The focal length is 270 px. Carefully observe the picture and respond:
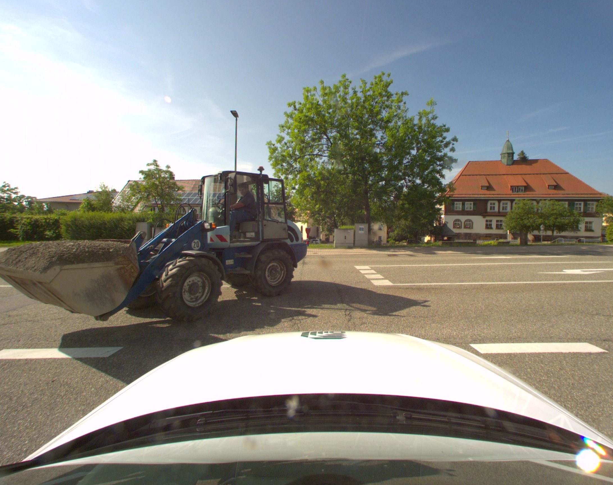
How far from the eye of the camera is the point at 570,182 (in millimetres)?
50153

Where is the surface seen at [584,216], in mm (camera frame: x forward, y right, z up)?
(48333, 52107, 4844)

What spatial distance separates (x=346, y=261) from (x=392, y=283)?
4192 mm

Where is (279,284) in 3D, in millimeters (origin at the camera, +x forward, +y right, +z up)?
(6205, -606, -919)

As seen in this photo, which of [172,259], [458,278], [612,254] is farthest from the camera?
[612,254]

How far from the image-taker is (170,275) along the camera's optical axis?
5.13 meters

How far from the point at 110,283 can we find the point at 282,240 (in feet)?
11.2

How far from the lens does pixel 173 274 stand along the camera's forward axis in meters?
4.64

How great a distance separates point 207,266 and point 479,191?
205 ft

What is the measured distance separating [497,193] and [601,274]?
54.5 metres

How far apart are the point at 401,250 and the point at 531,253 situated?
6585mm

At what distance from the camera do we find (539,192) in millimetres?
50495

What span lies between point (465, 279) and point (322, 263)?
5.07 meters

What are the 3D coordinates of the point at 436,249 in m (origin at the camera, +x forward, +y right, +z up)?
(14.68, 7.16, -0.37)

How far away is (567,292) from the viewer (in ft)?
19.6

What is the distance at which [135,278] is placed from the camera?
3821mm

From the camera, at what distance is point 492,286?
21.8 feet

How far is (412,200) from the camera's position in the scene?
15.7m

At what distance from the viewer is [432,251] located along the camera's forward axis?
14.2 metres

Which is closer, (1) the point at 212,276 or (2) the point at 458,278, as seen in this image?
(1) the point at 212,276

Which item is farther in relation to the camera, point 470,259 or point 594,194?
point 594,194

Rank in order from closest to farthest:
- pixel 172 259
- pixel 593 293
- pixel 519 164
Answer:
pixel 172 259 → pixel 593 293 → pixel 519 164

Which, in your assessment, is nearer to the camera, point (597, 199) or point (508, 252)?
point (508, 252)
